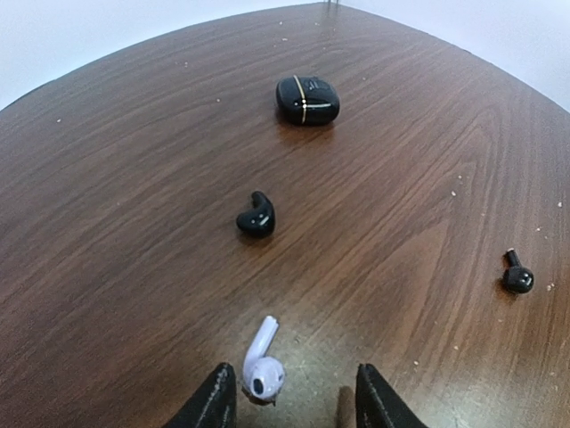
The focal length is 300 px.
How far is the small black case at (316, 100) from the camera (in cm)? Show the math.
Actual size ≈ 4.4 cm
Edges: (277, 99), (339, 102)
Apparent size = √((339 - 277)² + (102 - 99)²) = 62 px
Distance from the camera = focal length · actual size / apparent size = 300 · 4.4 / 62 = 21.3 cm
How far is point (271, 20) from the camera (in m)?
0.408
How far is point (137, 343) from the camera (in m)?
0.109
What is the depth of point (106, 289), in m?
0.122
